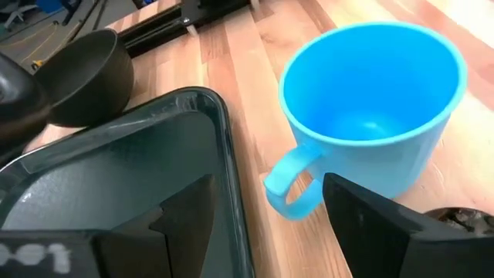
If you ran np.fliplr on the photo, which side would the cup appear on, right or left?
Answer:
left
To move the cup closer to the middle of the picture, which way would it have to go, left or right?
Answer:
left
